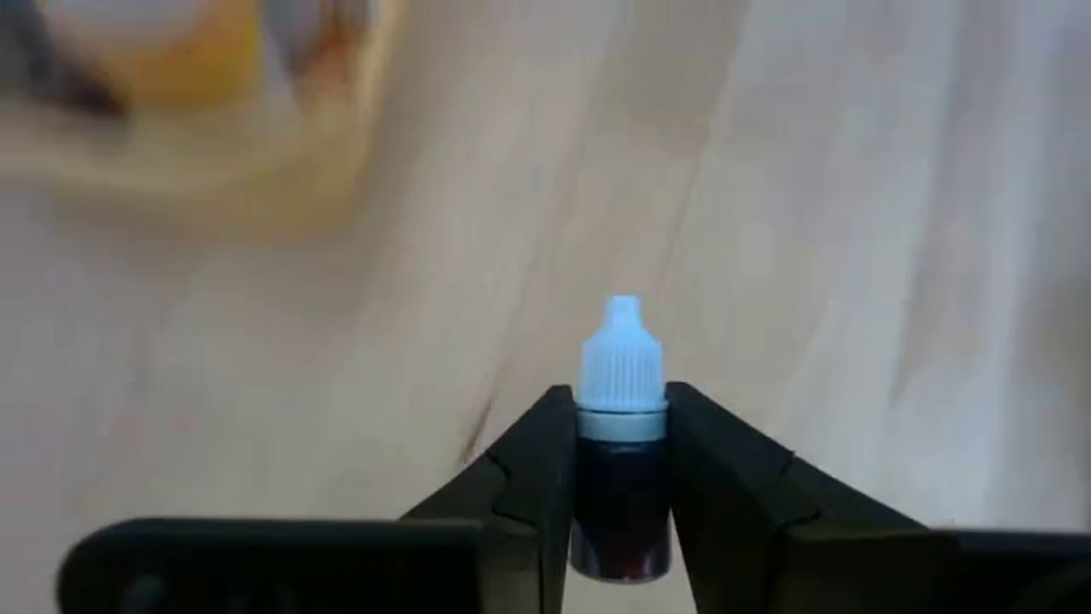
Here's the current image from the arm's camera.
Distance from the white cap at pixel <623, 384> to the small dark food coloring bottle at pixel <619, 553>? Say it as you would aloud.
three centimetres

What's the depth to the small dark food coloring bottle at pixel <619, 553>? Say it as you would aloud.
nine centimetres

